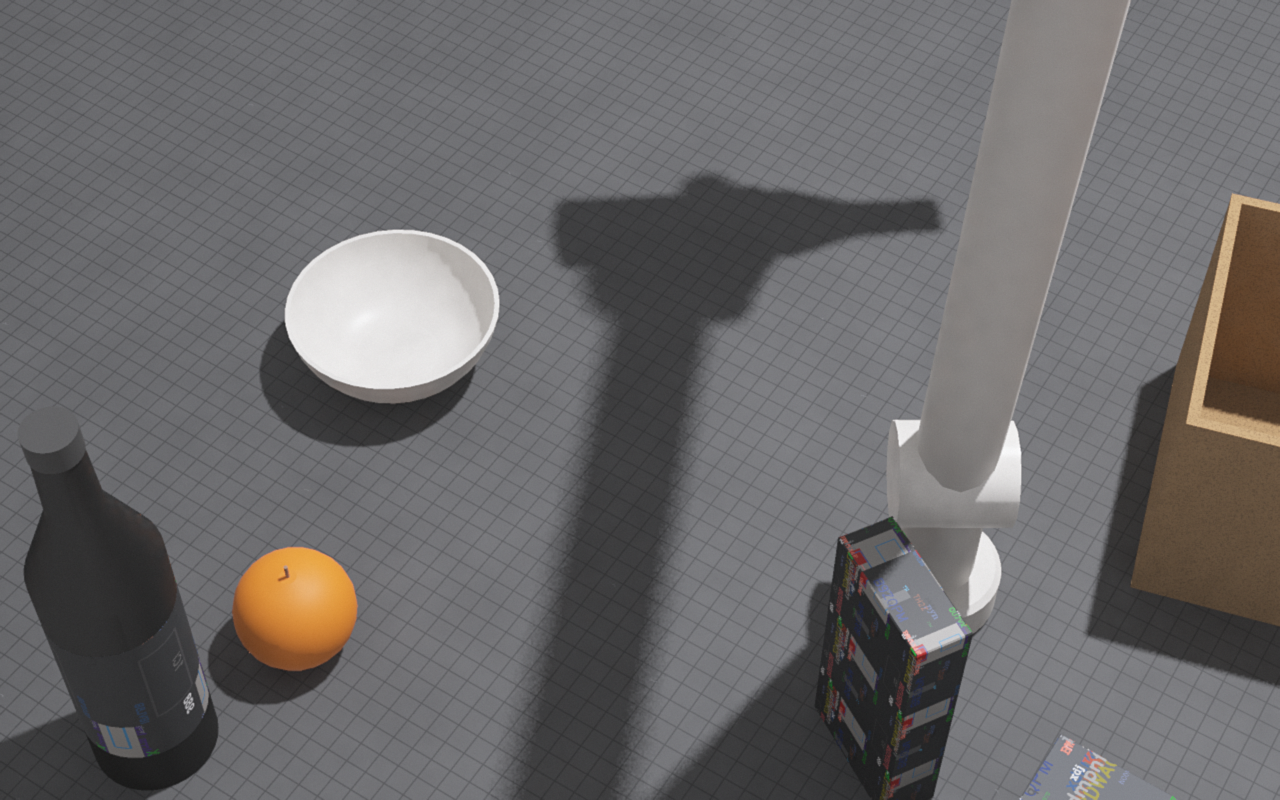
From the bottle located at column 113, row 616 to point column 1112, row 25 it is 0.59 meters.
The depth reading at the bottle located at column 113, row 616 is 1.08 meters.
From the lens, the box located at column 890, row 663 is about 1.11 meters away.
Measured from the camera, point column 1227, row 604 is 1.30 meters away.
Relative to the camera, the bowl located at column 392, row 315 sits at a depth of 1.46 meters.
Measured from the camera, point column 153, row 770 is 1.20 meters away.
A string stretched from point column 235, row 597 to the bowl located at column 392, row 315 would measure 0.29 meters.
